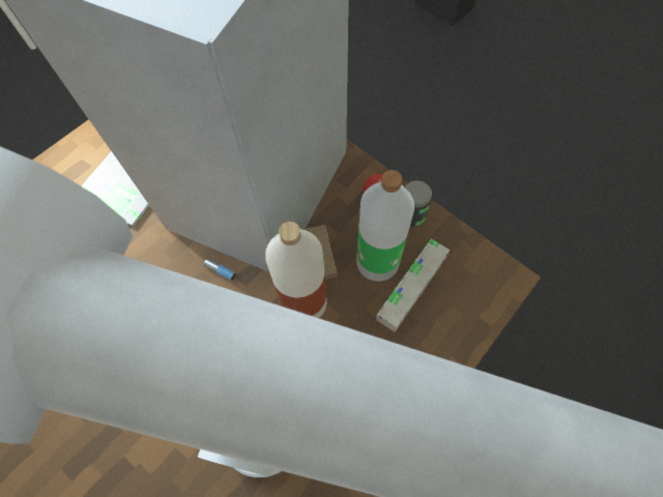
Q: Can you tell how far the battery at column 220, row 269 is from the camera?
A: 99.8cm
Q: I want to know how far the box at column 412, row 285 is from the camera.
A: 95.7cm
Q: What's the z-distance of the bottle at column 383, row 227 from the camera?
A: 78.9cm
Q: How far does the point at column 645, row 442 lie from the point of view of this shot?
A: 27.2cm
